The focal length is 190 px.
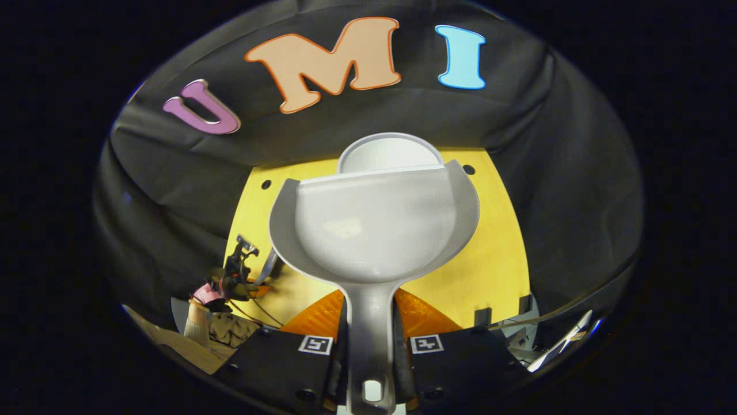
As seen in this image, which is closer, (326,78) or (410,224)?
(410,224)

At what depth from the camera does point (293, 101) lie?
1.316 feet

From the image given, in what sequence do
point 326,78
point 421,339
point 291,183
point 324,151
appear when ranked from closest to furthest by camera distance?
point 421,339 < point 291,183 < point 326,78 < point 324,151

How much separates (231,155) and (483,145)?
1.068 metres

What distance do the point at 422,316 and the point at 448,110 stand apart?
0.645 meters

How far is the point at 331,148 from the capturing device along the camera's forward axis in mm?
649

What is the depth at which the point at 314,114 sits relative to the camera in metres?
0.470

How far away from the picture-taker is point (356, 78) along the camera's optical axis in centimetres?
36.0

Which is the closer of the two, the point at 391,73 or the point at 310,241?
the point at 310,241

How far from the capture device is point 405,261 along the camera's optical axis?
0.147 metres

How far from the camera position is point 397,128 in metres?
0.571

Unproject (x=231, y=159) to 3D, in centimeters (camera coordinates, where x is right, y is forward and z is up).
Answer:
(-57.0, 57.1, 24.4)

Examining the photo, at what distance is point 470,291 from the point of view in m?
0.431

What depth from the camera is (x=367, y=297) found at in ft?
0.358

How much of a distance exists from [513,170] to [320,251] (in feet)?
3.113

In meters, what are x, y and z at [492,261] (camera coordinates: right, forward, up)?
(0.385, 0.463, -0.176)

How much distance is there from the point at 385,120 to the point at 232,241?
2.526ft

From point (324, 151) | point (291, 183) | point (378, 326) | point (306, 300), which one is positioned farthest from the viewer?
point (324, 151)

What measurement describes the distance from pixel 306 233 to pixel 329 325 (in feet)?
0.355

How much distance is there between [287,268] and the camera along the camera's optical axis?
52.5 cm

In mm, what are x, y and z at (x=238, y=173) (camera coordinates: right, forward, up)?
(-600, 667, 202)

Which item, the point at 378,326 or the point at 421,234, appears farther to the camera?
the point at 421,234

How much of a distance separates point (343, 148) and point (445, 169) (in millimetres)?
558
